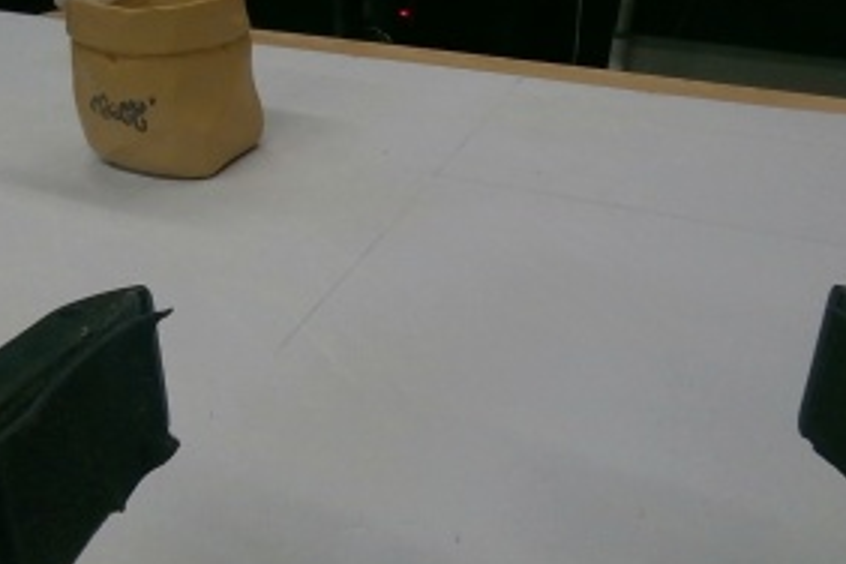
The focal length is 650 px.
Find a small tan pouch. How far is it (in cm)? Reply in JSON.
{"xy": [160, 43], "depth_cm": 26.8}
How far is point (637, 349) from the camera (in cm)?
20.7
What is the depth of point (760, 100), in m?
0.43
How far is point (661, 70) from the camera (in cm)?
160.9
